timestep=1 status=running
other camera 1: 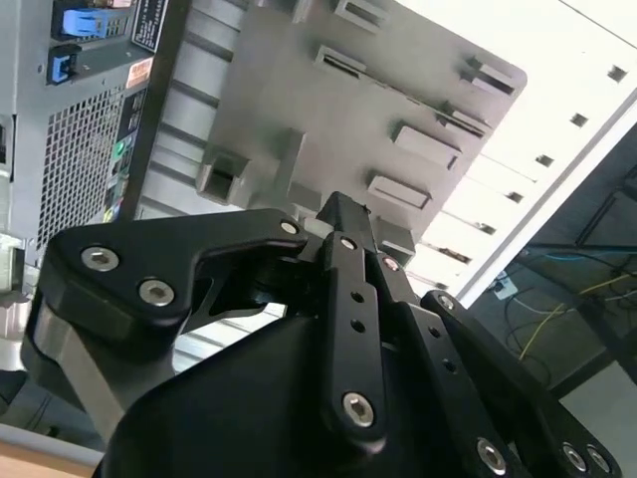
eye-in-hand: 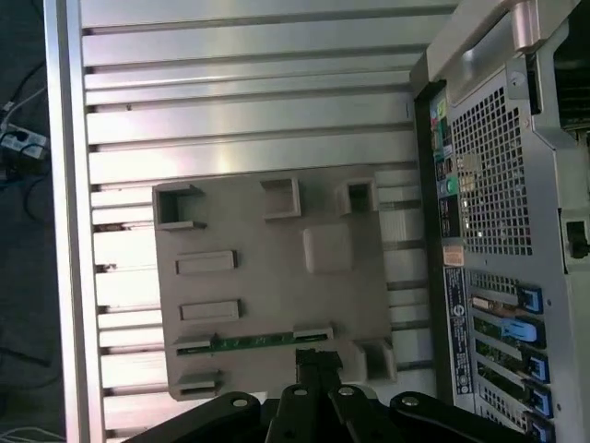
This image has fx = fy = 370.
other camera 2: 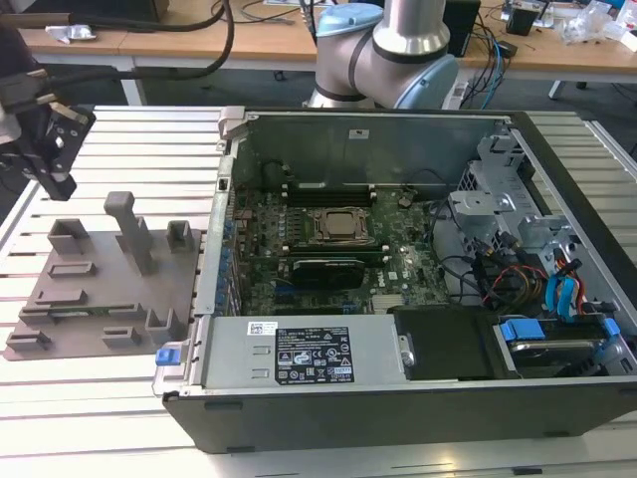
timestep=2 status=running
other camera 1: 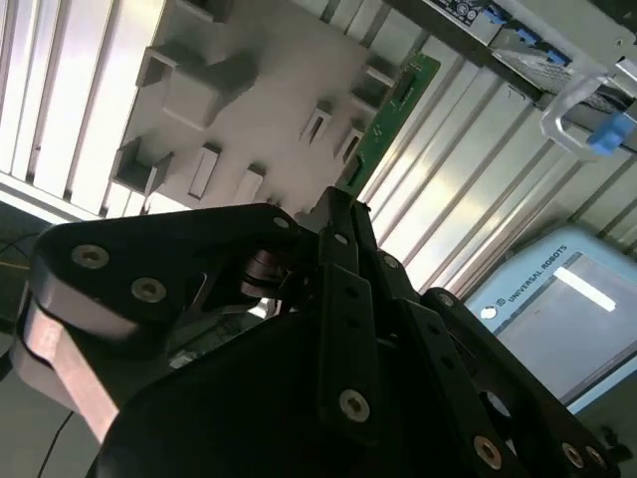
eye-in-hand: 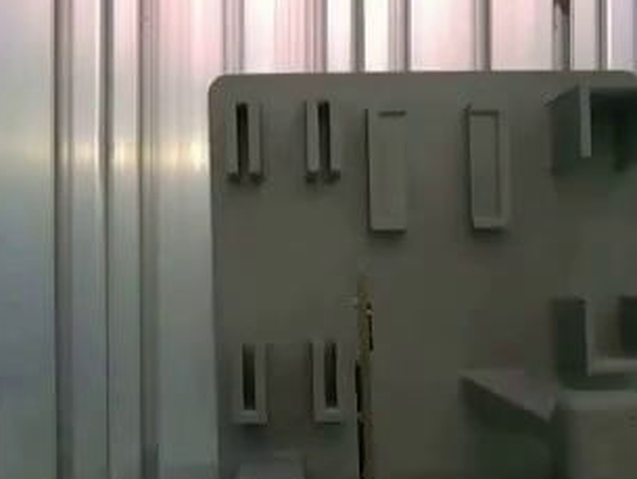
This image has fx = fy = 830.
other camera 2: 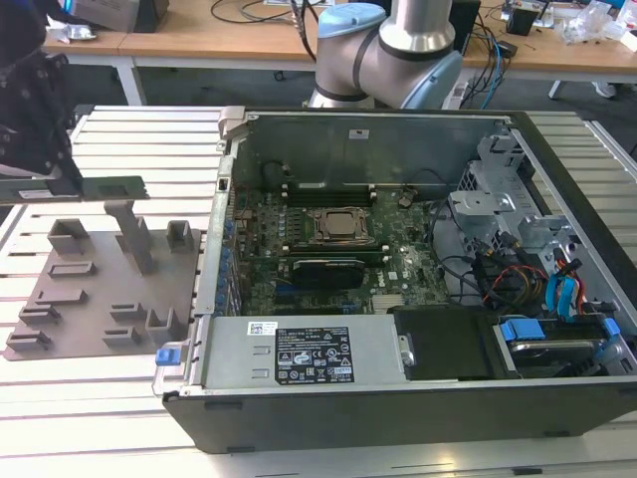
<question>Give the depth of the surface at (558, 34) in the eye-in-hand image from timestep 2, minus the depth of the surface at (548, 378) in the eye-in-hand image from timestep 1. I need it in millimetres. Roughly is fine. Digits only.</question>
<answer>202</answer>
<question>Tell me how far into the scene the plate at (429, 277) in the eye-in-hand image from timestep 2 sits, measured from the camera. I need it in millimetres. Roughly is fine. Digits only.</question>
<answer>388</answer>
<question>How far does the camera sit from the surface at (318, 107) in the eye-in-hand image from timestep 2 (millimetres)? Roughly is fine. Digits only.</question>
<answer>376</answer>
